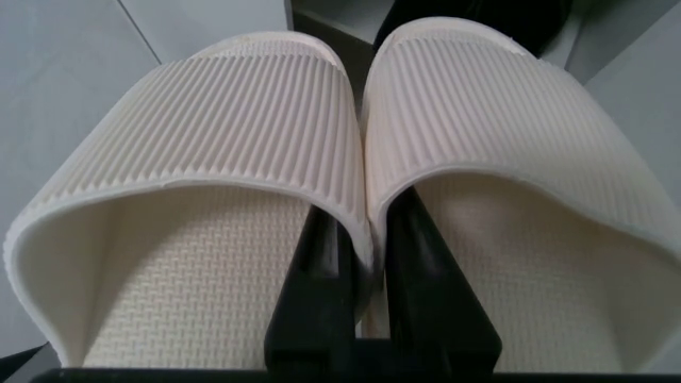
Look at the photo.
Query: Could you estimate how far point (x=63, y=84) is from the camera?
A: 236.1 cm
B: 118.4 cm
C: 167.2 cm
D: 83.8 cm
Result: D
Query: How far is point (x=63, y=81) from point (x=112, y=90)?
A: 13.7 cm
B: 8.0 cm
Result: A
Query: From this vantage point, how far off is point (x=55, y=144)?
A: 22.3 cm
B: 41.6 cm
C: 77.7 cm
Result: C
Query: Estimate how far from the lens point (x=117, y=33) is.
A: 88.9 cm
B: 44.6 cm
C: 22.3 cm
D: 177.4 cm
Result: A
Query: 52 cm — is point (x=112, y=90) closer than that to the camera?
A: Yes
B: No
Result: B
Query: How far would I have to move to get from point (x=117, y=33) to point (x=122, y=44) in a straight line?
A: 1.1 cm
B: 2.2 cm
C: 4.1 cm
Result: C
